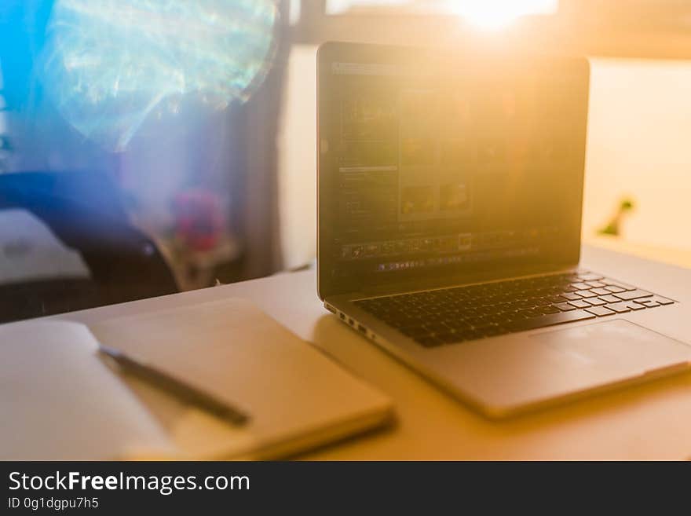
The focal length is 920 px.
what is distance between the laptop keyboard at (506, 306) and the laptop screen at (447, 164)
Measure in mm. Just the number.
=> 156
At what distance from the camera does the keyboard key at (550, 320) appear, in mm? Just the number.
=> 770
What's the range from the camera to point (382, 153), in mm? Just the number.
=> 832
I want to know how far the black pen is from the camera. Measure in mm. Just the number.
=> 639
Depth-wise, which is further back, point (468, 226) or point (651, 413)?
=> point (468, 226)
